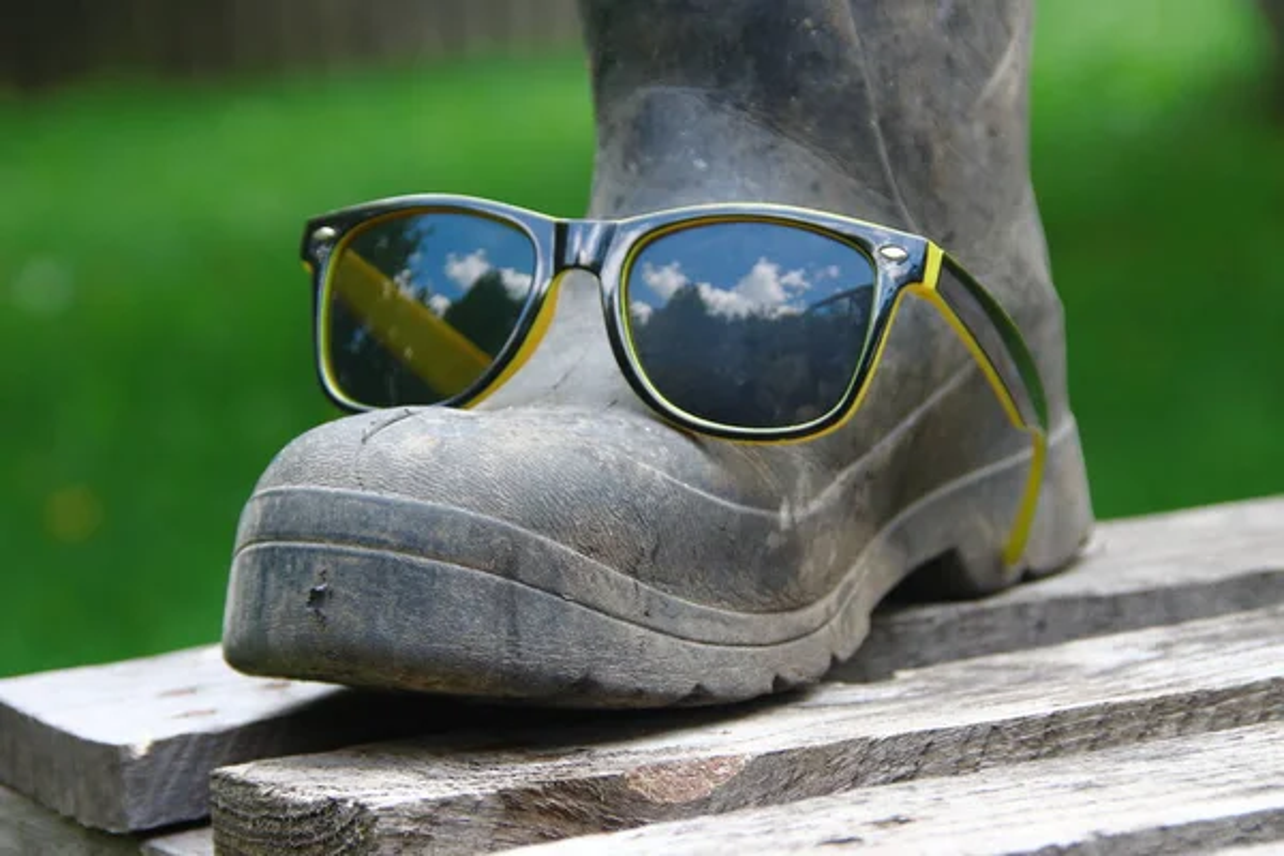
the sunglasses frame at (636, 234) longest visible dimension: 16.0cm.
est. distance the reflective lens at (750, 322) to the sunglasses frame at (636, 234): 3.1cm.
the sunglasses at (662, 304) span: 15.3cm.
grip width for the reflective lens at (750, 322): 5.1cm.
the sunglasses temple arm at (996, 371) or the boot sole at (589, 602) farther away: The sunglasses temple arm.
